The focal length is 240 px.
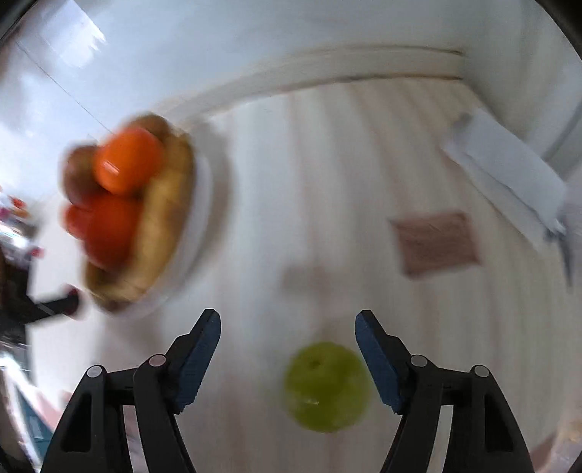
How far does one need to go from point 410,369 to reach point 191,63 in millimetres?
344

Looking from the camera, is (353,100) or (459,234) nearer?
(459,234)

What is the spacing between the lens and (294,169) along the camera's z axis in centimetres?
22.0

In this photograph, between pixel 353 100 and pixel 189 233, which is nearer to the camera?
pixel 189 233

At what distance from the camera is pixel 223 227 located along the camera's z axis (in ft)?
0.701

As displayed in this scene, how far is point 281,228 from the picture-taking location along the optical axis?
20.1cm

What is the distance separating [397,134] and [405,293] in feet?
0.517

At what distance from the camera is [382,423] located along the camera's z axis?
126 mm

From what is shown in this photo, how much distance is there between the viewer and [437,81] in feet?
0.755

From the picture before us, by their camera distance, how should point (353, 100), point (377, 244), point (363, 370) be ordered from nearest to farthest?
point (363, 370) < point (377, 244) < point (353, 100)

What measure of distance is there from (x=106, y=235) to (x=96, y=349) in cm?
17.3

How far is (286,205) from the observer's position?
207 mm

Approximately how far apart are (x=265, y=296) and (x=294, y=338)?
40mm

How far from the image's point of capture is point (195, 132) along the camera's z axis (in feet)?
0.907

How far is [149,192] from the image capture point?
179 mm

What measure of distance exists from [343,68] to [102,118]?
354 mm

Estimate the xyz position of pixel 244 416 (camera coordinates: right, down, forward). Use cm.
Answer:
(-3.7, 14.5, 14.9)

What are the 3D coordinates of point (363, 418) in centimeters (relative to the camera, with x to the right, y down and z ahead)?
(5.5, 13.3, 13.1)

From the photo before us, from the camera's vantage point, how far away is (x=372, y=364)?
0.268 ft

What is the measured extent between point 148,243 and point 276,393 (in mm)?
158

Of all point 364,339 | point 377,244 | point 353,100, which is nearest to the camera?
point 364,339

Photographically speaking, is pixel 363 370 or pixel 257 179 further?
pixel 257 179

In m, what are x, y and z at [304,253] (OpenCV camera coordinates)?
(0.011, 0.014, 0.189)
